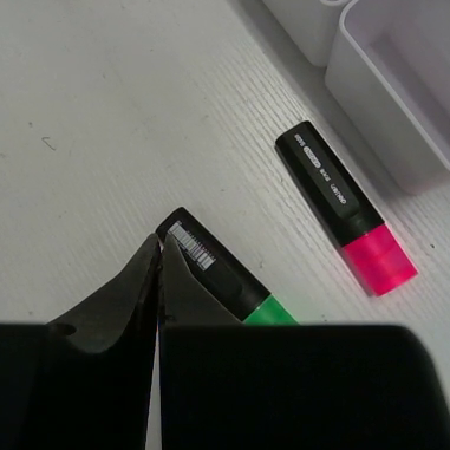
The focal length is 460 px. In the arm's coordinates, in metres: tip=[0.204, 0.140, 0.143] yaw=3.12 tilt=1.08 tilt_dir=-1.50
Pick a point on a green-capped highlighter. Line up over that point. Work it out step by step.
Green-capped highlighter: at (222, 275)
Going straight down, the gripper lands at: (203, 261)
Error right in the image ≈ 0.011 m
Error up in the image ≈ -0.008 m
Image right, in the arm's axes = (cos(yaw), sin(yaw)) = (cos(3.12), sin(3.12)) = (-1.000, 0.022)
Image up, in the arm's axes = (-sin(yaw), cos(yaw)) = (-0.022, -1.000)
Move = error right × image right + error up × image up = 0.011 × (-1.000, 0.022) + (-0.008) × (-0.022, -1.000) = (-0.011, 0.008) m
Goal = tip + move = (0.204, 0.140) + (-0.011, 0.008) = (0.193, 0.148) m
Distance to move = √((-0.011)² + 0.008²) = 0.014 m
Lined up already (within 0.02 m)? 0.014 < 0.02, so yes
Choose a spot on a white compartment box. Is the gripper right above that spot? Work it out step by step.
White compartment box: at (443, 70)
Going straight down, the gripper lands at: (203, 261)
Error right in the image ≈ 0.131 m
Error up in the image ≈ 0.100 m
Image right, in the arm's axes = (cos(yaw), sin(yaw)) = (cos(3.12), sin(3.12)) = (-1.000, 0.022)
Image up, in the arm's axes = (-sin(yaw), cos(yaw)) = (-0.022, -1.000)
Move = error right × image right + error up × image up = 0.131 × (-1.000, 0.022) + 0.100 × (-0.022, -1.000) = (-0.133, -0.097) m
Goal = tip + move = (0.204, 0.140) + (-0.133, -0.097) = (0.071, 0.043) m
Distance to move = √((-0.133)² + (-0.097)²) = 0.165 m
Lined up (within 0.02 m)? 0.165 ≥ 0.02, so no
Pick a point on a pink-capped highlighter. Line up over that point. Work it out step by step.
Pink-capped highlighter: at (380, 263)
Going straight down, the gripper lands at: (203, 261)
Error right in the image ≈ 0.096 m
Error up in the image ≈ -0.001 m
Image right, in the arm's axes = (cos(yaw), sin(yaw)) = (cos(3.12), sin(3.12)) = (-1.000, 0.022)
Image up, in the arm's axes = (-sin(yaw), cos(yaw)) = (-0.022, -1.000)
Move = error right × image right + error up × image up = 0.096 × (-1.000, 0.022) + (-0.001) × (-0.022, -1.000) = (-0.096, 0.003) m
Goal = tip + move = (0.204, 0.140) + (-0.096, 0.003) = (0.108, 0.143) m
Distance to move = √((-0.096)² + 0.003²) = 0.096 m
Lined up already (within 0.02 m)? 0.096 ≥ 0.02, so no
